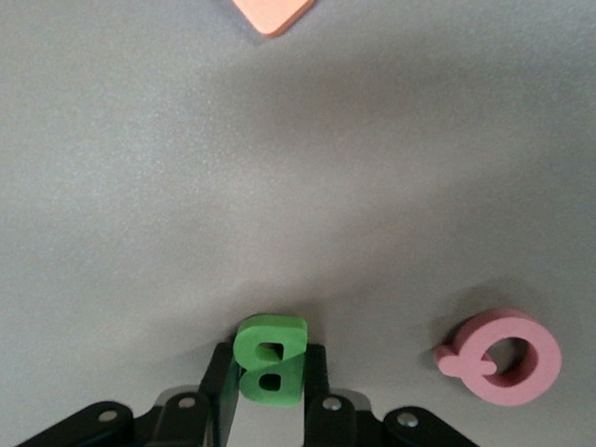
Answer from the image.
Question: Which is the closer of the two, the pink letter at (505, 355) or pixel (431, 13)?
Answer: Pixel (431, 13) is nearer.

